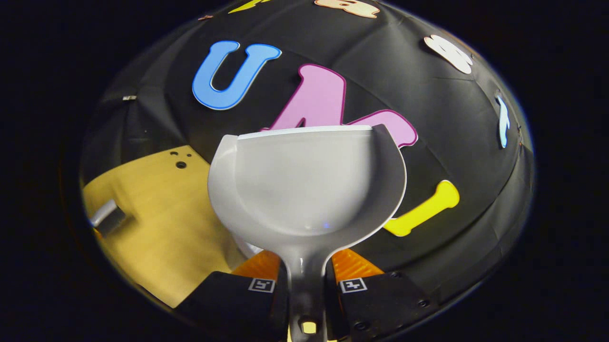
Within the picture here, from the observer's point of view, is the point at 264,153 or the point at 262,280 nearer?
the point at 262,280

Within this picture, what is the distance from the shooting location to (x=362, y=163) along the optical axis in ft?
0.529

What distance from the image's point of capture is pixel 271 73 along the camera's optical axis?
0.882 ft

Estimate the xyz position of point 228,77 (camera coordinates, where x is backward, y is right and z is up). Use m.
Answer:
(-0.289, -0.209, 0.300)

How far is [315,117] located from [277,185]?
0.662ft

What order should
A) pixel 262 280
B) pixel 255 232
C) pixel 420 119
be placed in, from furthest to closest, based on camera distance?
pixel 420 119 > pixel 255 232 > pixel 262 280

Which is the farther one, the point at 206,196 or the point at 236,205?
the point at 206,196

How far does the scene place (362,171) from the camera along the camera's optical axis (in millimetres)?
159

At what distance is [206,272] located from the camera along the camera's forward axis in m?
0.253

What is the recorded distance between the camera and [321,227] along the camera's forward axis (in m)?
0.146

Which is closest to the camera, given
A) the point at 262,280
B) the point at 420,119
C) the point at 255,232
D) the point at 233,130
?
the point at 262,280

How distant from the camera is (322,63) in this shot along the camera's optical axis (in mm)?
234

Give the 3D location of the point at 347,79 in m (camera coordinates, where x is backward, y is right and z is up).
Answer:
(-0.240, 0.083, 0.217)

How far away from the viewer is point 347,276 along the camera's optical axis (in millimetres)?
73

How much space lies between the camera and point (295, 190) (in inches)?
6.40

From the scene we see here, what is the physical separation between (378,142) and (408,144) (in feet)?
0.572

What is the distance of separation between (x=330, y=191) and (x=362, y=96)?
23.3 centimetres

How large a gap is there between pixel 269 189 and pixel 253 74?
0.329m

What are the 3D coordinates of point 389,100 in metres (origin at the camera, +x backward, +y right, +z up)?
(-0.238, 0.168, 0.170)

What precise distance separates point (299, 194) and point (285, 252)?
0.072 meters

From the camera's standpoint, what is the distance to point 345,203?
0.153 m

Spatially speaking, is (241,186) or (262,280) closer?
(262,280)

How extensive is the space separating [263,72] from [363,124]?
0.877 ft
